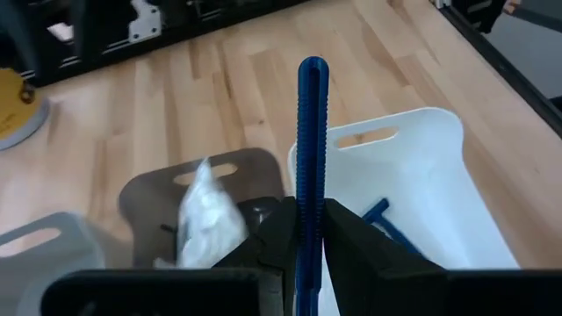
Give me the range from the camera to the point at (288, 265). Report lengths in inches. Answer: roughly 2.7 in
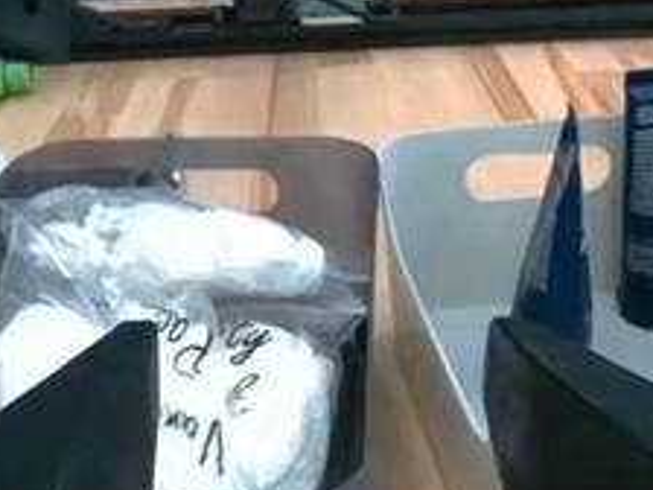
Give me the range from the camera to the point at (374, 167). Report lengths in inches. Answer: roughly 13.7 in
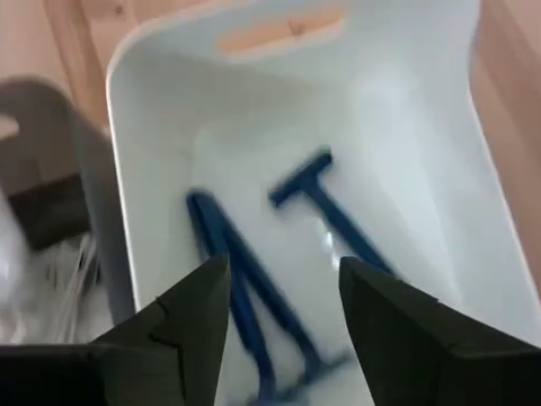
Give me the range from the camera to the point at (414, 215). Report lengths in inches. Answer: roughly 7.5 in
